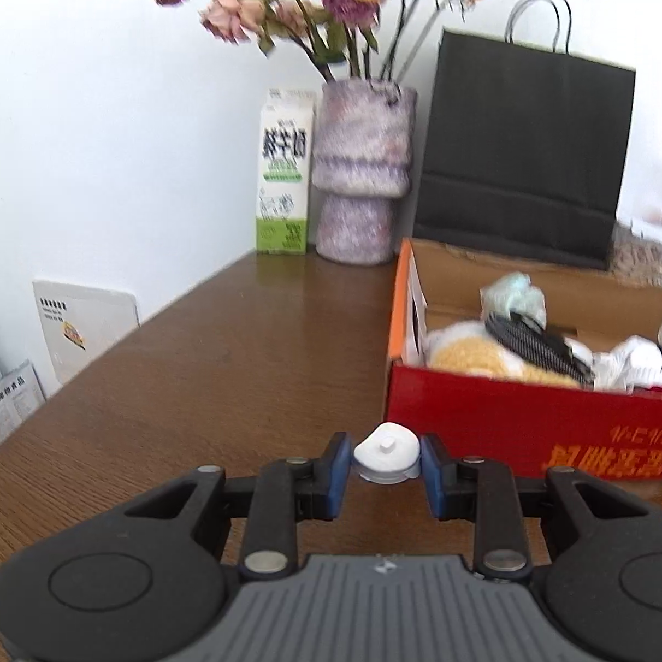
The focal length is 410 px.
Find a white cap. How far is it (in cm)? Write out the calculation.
Position in the image: (388, 455)
Edge pixels: (386, 423), (386, 484)
Size in pixels = 484 − 423 = 61 px
Actual size ≈ 2.1 cm
Distance from the camera = focal length × actual size / size in pixels = 410 × 2.1 / 61 = 14.1 cm
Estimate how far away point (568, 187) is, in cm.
44.5
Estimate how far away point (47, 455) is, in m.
0.178
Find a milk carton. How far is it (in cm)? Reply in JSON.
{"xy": [288, 111], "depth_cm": 47.2}
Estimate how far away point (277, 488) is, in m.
0.083
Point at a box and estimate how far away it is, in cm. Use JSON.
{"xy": [613, 436], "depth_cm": 18.7}
